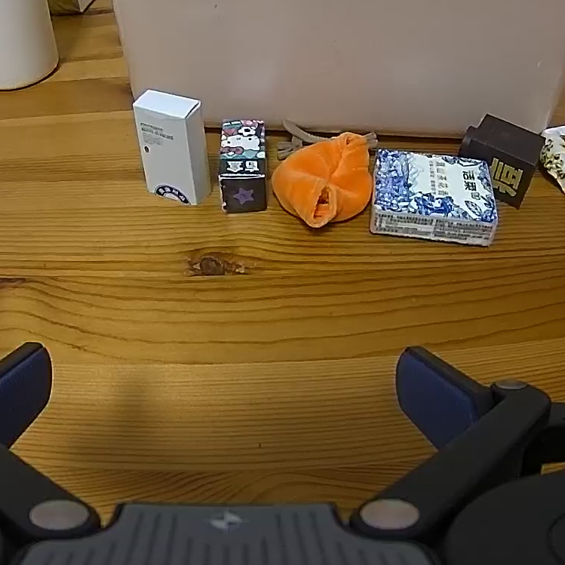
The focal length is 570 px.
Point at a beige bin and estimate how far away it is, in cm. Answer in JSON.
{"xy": [272, 4], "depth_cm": 27.5}
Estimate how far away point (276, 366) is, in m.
0.23
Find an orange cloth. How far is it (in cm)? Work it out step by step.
Pixel: (323, 182)
Endpoints: (278, 199), (367, 168)
Apparent size = sqrt((367 - 278)**2 + (199 - 168)**2) = 94 px
Real size ~ 5.0 cm
Depth = focal length * real size / apparent size = 570 * 5.0 / 94 = 30.3 cm
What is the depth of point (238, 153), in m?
0.30
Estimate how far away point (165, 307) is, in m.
0.26
